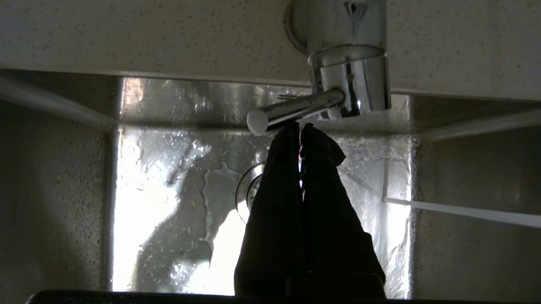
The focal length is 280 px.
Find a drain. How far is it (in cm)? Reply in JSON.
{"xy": [248, 184], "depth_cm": 43.3}
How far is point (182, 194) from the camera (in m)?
0.420
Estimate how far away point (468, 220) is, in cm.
36.2
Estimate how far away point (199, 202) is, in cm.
42.4
